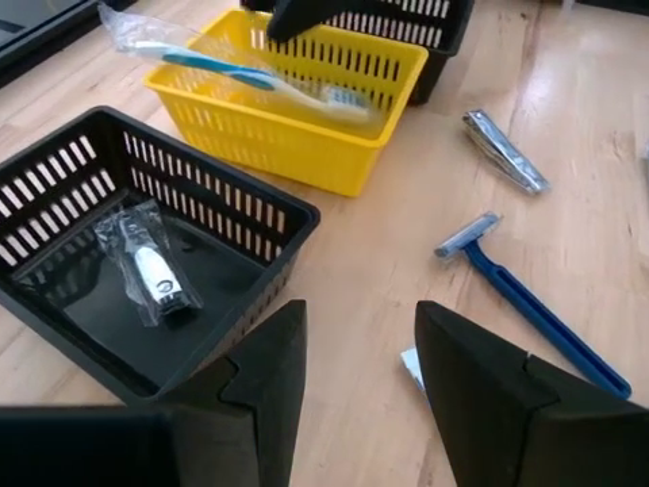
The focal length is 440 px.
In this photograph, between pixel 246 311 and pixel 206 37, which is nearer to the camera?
pixel 246 311

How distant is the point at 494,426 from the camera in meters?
0.066

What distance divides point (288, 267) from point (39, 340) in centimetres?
12.8

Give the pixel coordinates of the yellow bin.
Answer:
(334, 129)

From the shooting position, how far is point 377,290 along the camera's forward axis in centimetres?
23.7

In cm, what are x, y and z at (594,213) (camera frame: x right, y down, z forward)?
(17.3, -2.0, 28.0)

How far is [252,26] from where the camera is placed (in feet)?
1.046

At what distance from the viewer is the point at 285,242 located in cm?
22.2

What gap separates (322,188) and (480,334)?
20.4cm

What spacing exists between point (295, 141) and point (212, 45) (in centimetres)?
11.6

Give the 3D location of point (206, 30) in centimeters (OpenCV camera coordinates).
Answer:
(-8.1, -14.5, 29.7)

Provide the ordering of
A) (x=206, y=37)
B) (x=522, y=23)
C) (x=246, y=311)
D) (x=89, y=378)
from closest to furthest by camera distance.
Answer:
(x=246, y=311)
(x=89, y=378)
(x=206, y=37)
(x=522, y=23)

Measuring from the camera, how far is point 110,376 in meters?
0.147

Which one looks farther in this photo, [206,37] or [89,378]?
[206,37]

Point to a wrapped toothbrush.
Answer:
(253, 75)

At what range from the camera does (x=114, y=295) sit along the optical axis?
0.227m

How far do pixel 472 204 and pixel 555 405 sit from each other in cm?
23.7

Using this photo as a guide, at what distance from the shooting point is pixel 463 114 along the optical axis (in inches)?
13.42

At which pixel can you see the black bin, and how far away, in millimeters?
(49, 215), 240 millimeters

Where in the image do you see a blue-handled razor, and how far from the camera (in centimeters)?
(530, 305), 22.7 centimeters

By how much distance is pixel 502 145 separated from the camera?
303mm
